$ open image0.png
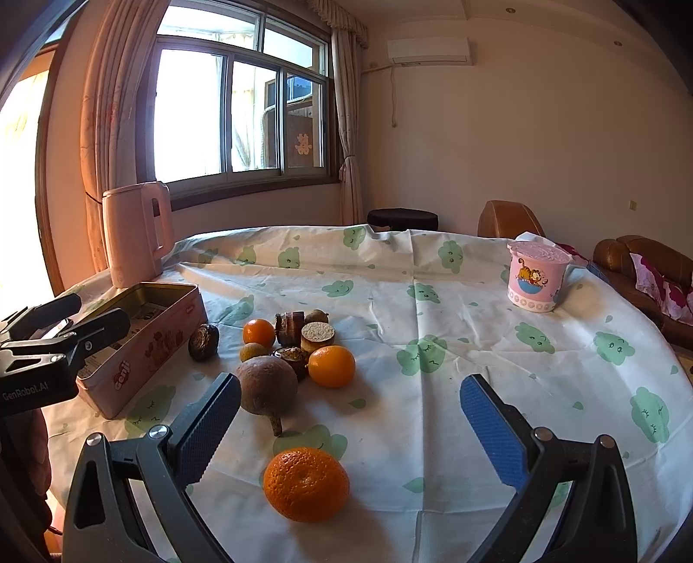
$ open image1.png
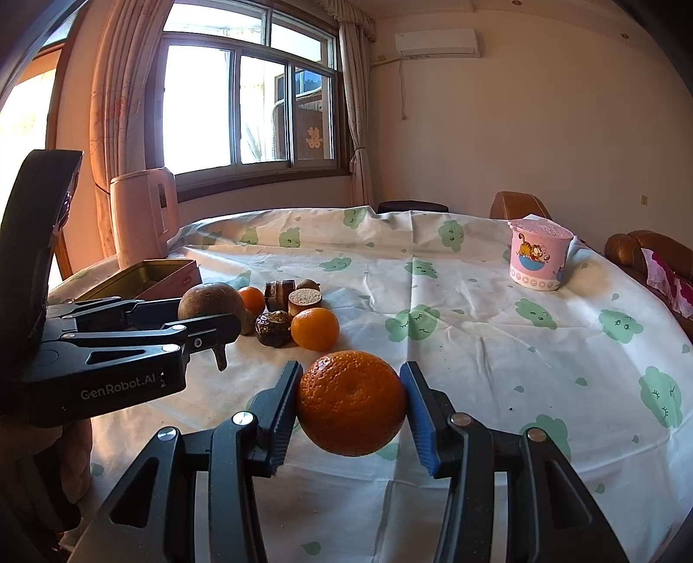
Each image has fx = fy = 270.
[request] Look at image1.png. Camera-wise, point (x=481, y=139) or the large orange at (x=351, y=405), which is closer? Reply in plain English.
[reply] Should be the large orange at (x=351, y=405).
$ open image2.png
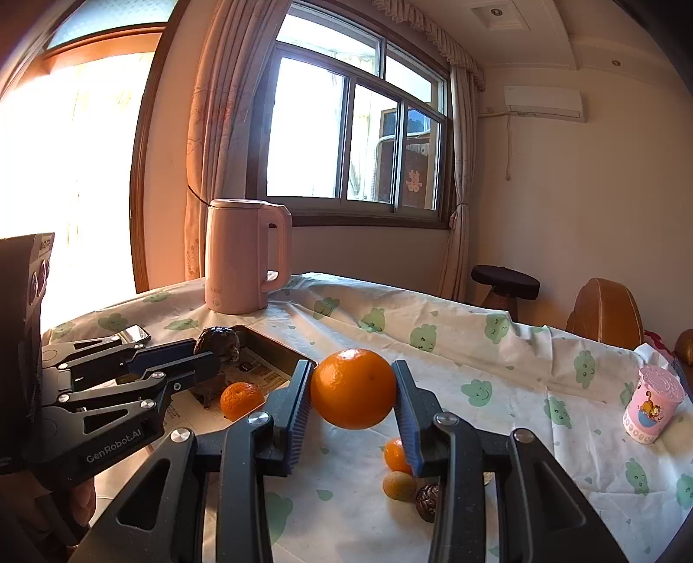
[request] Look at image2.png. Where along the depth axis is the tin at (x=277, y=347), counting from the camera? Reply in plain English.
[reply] Depth: 31.6 cm.
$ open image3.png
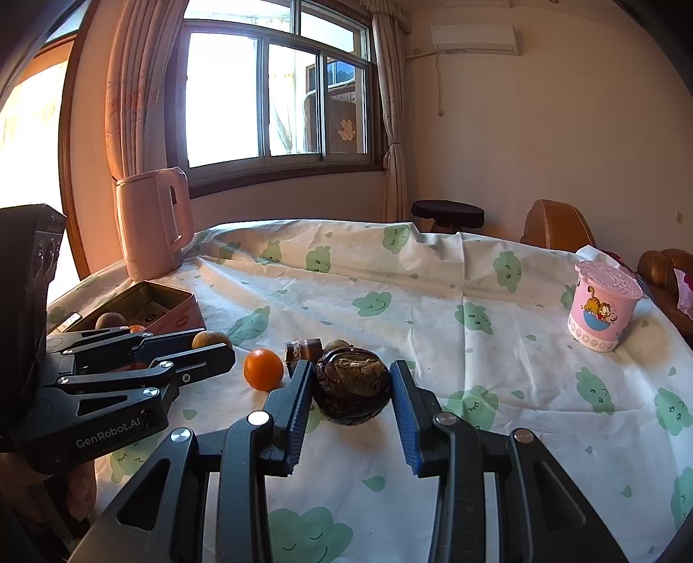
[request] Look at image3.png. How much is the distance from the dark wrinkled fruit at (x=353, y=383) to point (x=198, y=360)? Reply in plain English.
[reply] roughly 8.9 cm
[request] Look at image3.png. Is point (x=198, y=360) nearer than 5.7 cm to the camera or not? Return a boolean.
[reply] false
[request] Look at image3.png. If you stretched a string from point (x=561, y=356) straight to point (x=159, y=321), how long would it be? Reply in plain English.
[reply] My estimate is 42.2 cm.
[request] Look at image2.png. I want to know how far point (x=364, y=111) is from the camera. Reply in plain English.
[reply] It's roughly 148.1 cm from the lens.
